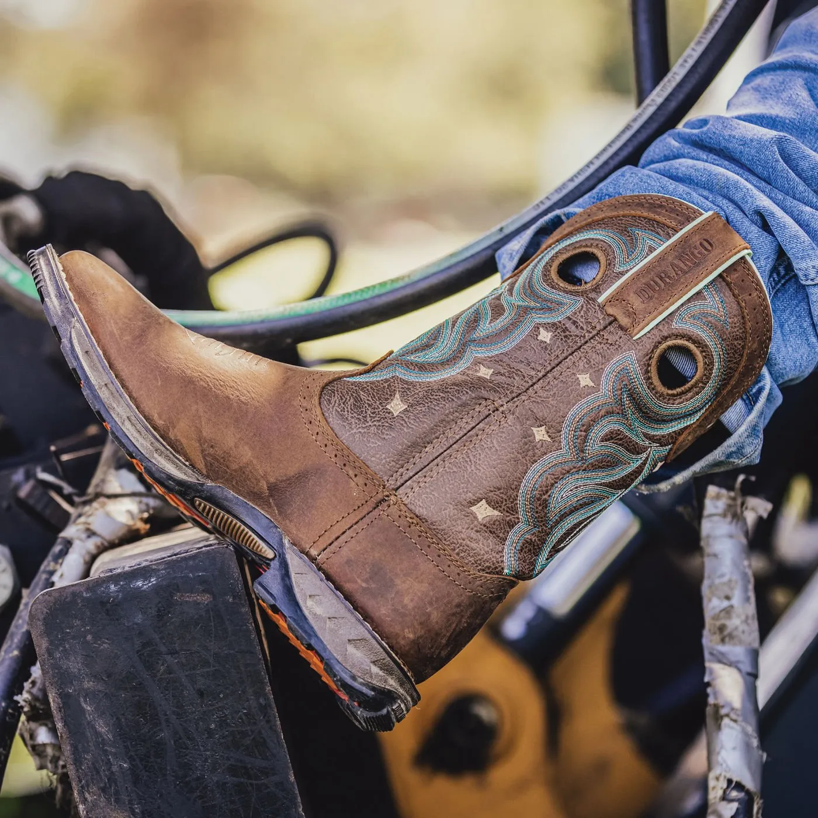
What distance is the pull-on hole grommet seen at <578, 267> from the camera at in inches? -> That's 18.2 inches.
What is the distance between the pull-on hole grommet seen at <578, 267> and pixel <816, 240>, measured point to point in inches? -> It's about 5.1 inches.
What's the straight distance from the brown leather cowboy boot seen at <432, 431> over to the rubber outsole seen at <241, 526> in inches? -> My estimate is 4.4 inches.
